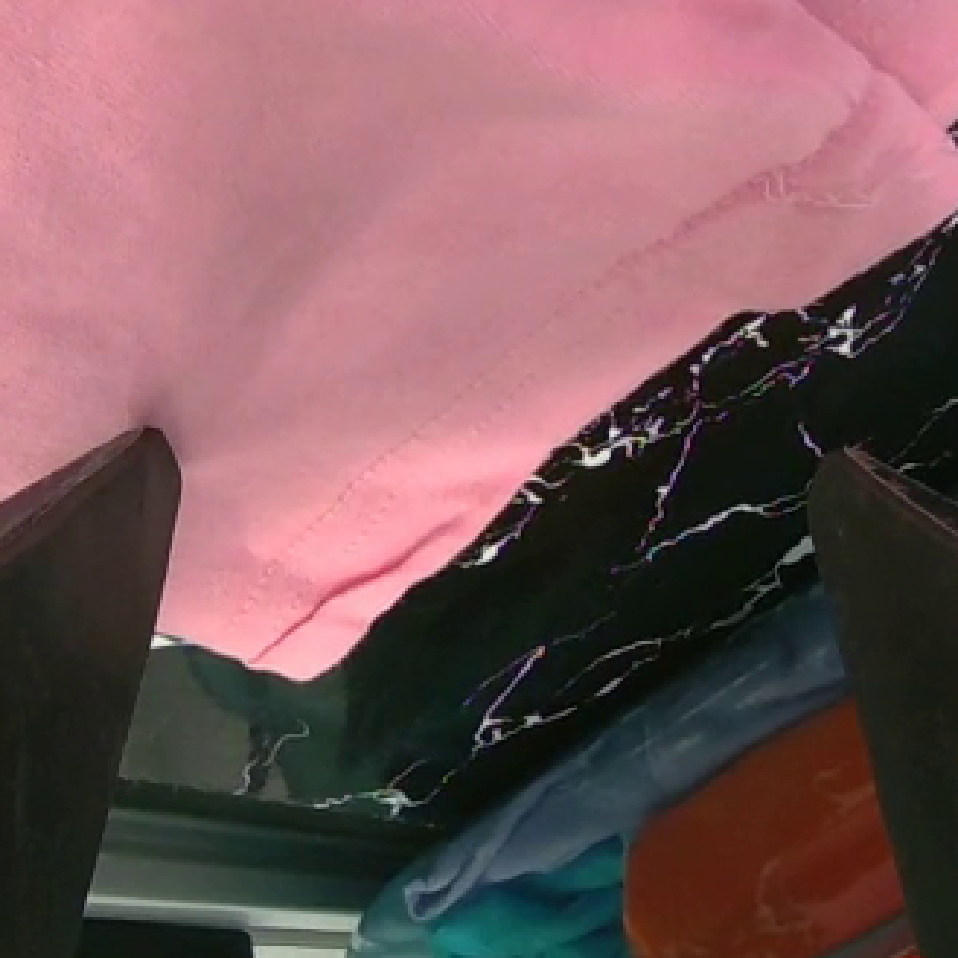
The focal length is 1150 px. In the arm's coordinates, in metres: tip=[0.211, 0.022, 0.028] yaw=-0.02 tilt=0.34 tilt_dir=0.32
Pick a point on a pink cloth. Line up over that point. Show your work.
Pink cloth: pixel (292, 39)
Going straight down, the gripper lands at: (452, 402)
Gap right in the picture ≈ -0.014 m
Gap up in the picture ≈ 0.057 m
Picture right, in the arm's axes = (cos(yaw), sin(yaw)) = (cos(-0.02), sin(-0.02)) = (1.000, -0.020)
Picture up, in the arm's axes = (-sin(yaw), cos(yaw)) = (0.020, 1.000)
Move = gap right × picture right + gap up × picture up = -0.014 × (1.000, -0.020) + 0.057 × (0.020, 1.000) = (-0.013, 0.057) m
Target = tip + move = (0.211, 0.022) + (-0.013, 0.057) = (0.198, 0.079) m
Distance to move = √((-0.013)² + 0.057²) = 0.058 m
Lined up before the move (within 0.02 m)? 0.058 ≥ 0.02, so no
